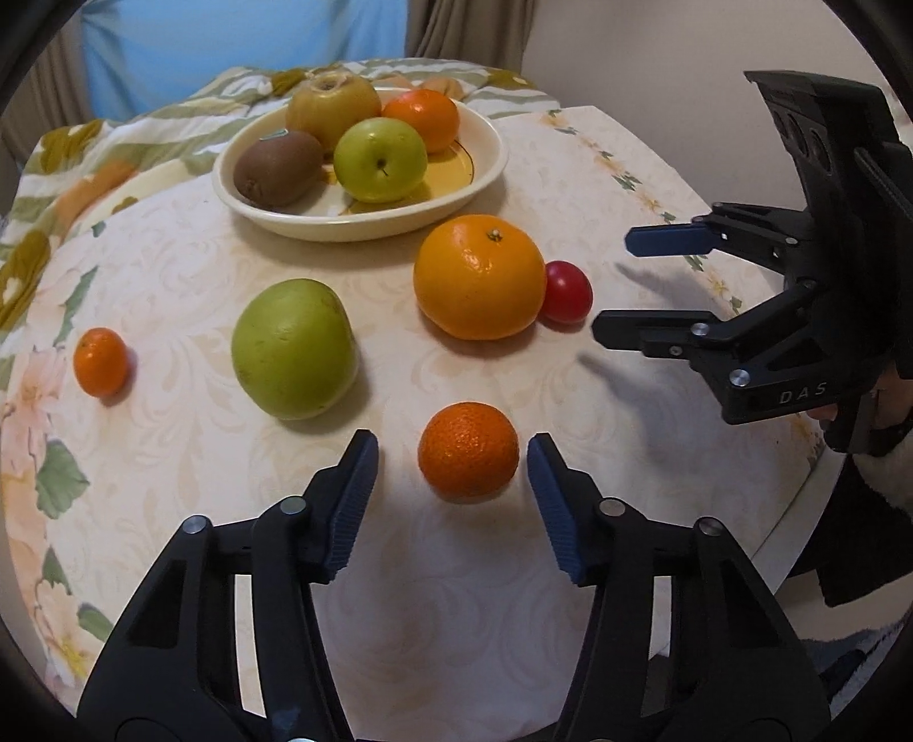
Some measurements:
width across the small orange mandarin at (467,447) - 3.5 cm
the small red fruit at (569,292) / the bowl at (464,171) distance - 12.8 cm
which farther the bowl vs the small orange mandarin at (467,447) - the bowl
